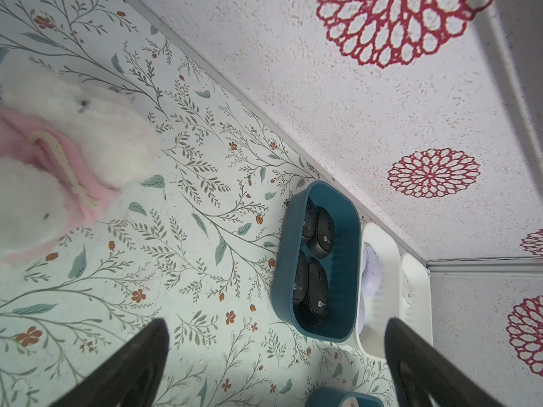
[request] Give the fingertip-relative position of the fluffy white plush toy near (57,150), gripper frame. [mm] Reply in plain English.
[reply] To land the fingertips on the fluffy white plush toy near (57,150), translate the gripper 167 mm left, 42 mm up and 108 mm forward.
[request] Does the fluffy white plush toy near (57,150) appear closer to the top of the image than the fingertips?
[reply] Yes.
